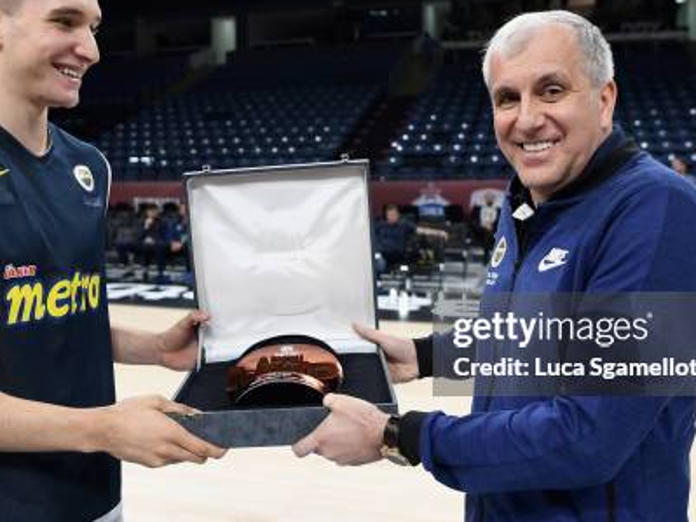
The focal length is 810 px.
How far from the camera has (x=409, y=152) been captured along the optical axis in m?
15.3

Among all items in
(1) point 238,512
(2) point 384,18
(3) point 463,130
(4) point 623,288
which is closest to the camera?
(4) point 623,288

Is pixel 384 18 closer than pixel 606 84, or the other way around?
pixel 606 84

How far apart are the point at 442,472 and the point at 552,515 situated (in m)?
0.20

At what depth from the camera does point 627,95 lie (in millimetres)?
16463

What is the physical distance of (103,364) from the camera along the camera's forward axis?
67.3 inches

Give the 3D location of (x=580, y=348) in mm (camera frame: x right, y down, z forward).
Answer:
(380, 142, 1334)

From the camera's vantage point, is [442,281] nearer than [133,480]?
No

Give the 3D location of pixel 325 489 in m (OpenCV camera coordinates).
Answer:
(-0.11, 1.05, 3.76)

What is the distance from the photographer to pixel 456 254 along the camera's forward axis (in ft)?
35.5

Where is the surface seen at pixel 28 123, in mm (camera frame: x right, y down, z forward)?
(-630, -272, 1572)

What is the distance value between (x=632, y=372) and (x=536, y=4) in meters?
23.3

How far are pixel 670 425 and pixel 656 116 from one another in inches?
582

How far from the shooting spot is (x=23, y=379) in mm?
1492

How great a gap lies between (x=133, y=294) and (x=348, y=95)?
989cm

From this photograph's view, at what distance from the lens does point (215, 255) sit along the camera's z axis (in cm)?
235

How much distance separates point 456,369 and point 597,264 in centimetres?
69

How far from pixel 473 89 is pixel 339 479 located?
1505 centimetres

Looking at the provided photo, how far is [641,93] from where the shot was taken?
1637 cm

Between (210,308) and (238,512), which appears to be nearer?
(210,308)

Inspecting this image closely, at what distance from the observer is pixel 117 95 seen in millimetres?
21764

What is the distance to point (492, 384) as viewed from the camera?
152 cm

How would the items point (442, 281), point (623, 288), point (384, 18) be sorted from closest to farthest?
point (623, 288)
point (442, 281)
point (384, 18)
